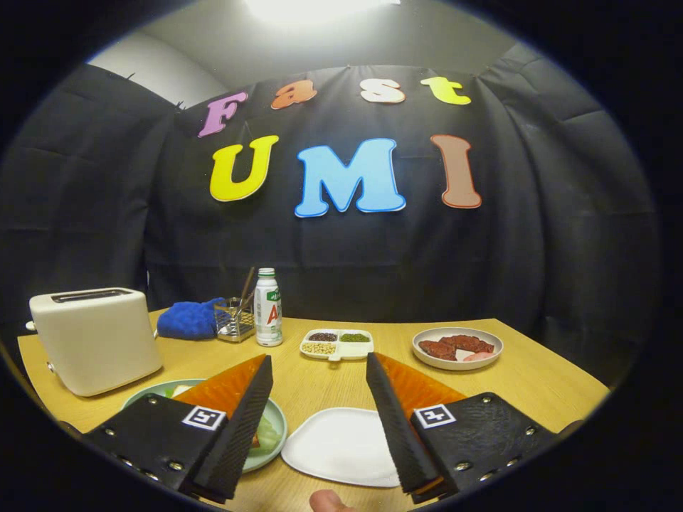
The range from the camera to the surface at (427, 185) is 67 centimetres.
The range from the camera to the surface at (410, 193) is 68 centimetres.
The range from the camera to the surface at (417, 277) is 68 centimetres.
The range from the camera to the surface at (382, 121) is 71 centimetres.
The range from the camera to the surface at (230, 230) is 77 centimetres.
